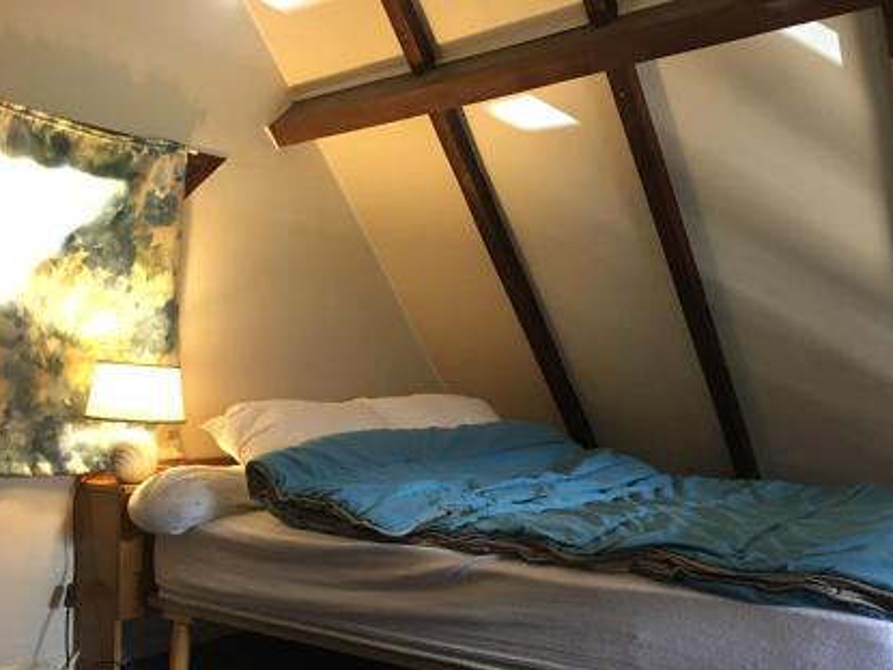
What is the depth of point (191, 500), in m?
2.79
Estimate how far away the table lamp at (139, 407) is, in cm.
290.4
